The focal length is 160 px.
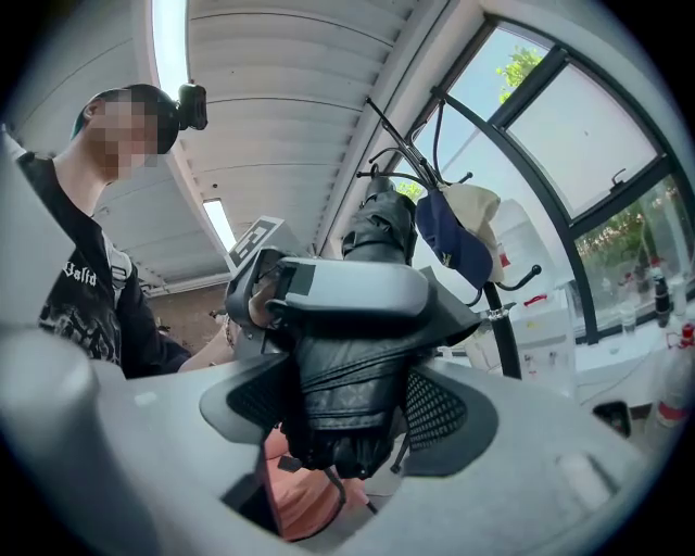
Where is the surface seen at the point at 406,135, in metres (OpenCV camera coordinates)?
(0.658, -1.468, 1.369)

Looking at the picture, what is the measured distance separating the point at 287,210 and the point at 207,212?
1163mm

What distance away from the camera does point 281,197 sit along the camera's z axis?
2075 millimetres

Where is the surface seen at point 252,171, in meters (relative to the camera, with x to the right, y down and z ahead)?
(-1.042, -1.163, 1.536)

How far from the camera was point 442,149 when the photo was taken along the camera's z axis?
3.720 feet

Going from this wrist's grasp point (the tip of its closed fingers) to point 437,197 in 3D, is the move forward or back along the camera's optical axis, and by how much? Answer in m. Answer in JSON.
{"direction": "forward", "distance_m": 0.274}

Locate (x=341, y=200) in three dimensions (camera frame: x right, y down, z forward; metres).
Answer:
(-0.045, -1.073, 2.279)

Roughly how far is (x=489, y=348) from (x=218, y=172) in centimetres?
292.6

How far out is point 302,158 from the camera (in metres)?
1.623

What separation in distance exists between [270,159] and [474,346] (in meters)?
2.538

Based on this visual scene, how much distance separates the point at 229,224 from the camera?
1.742 metres

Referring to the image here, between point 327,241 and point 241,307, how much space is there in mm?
3177

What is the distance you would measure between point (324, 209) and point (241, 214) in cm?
129.4

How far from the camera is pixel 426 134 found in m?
1.218

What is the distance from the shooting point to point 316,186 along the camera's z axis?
6.923ft

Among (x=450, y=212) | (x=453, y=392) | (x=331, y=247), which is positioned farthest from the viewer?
(x=331, y=247)

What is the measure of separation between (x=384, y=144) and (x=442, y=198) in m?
1.594

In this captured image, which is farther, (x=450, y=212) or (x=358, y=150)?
(x=358, y=150)

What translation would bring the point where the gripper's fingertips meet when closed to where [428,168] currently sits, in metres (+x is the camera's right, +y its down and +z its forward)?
(0.211, -0.308, 0.228)

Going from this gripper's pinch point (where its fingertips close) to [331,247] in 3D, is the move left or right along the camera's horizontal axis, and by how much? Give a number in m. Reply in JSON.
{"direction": "left", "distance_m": 0.235}

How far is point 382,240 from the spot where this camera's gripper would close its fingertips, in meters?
0.097

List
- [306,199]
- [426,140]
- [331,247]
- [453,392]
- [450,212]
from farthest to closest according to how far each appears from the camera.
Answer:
[331,247]
[306,199]
[426,140]
[450,212]
[453,392]

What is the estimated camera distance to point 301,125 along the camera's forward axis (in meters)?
1.256

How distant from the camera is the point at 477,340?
3.082 feet

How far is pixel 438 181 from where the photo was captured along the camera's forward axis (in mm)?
394

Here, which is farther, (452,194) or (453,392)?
(452,194)

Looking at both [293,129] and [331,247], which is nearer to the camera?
[293,129]
